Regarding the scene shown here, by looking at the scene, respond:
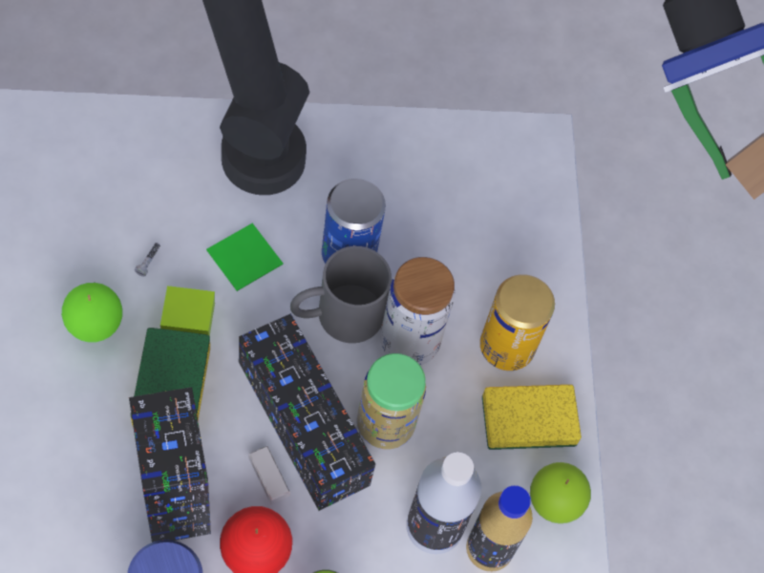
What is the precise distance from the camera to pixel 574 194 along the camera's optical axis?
177.3cm

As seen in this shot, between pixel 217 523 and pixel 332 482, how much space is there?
14.1 cm

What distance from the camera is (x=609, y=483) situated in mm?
2285

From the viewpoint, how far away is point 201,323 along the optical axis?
1.61m

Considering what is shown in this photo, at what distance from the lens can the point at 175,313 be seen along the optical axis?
5.303ft

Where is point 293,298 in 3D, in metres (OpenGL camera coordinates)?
(-0.098, -0.013, -1.597)

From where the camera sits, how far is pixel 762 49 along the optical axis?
4.565ft

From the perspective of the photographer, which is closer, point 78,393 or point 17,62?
point 78,393

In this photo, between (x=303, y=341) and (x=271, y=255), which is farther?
(x=271, y=255)

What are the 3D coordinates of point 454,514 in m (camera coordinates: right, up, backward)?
(0.072, -0.227, -1.431)

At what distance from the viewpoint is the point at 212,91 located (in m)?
2.56

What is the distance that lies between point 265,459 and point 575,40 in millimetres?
1385

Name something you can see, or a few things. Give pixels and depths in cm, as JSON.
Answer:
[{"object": "mug", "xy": [351, 286], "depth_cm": 168.3}, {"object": "bottle", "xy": [499, 529], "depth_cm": 143.7}]

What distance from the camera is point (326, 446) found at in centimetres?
151.7

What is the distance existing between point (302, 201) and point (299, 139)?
0.246ft

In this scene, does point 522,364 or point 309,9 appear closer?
point 522,364

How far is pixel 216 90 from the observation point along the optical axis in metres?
2.56

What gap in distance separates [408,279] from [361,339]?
0.476 ft
